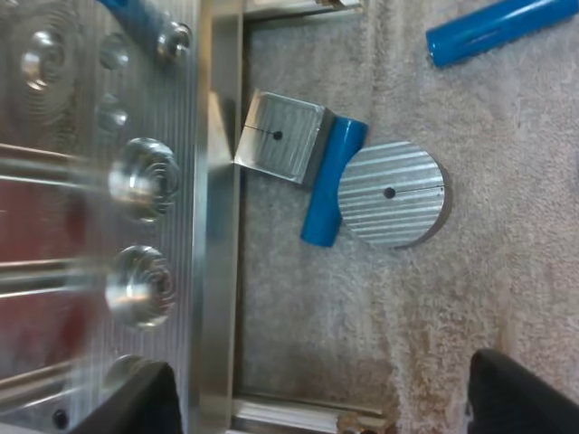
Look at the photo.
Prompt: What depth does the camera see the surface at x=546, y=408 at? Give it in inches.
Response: It's roughly 2.9 inches from the lens.

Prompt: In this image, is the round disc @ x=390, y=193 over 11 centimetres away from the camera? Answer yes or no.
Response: yes

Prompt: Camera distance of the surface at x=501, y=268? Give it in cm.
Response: Estimated at 25.8 centimetres.

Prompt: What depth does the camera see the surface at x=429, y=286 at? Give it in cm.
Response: 27.0 centimetres.

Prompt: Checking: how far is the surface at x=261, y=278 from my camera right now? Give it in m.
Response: The depth is 0.306 metres.

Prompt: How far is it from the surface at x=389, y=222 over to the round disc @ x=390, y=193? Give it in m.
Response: Around 0.013 metres.

